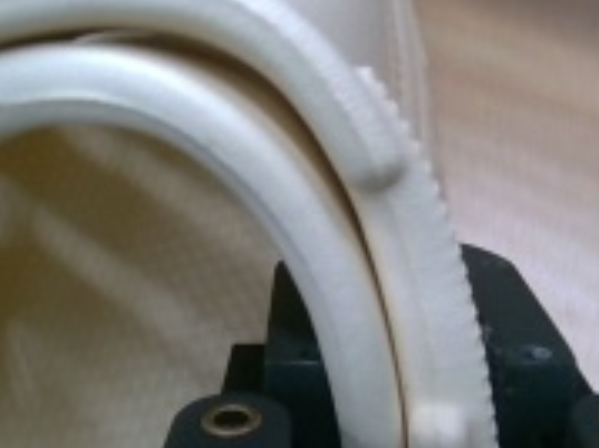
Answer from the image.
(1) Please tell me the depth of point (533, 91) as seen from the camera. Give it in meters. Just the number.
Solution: 0.165
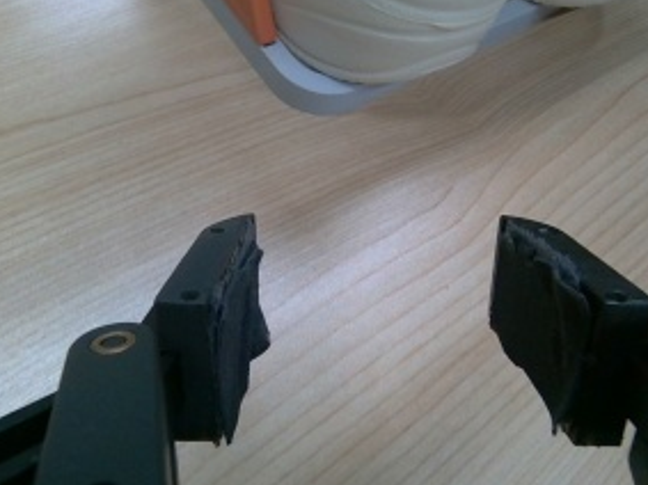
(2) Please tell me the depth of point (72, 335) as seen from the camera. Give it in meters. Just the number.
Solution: 0.140
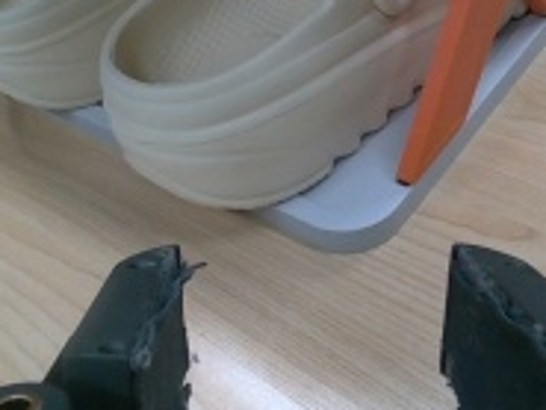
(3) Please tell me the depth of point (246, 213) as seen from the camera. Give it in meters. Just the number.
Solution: 0.251
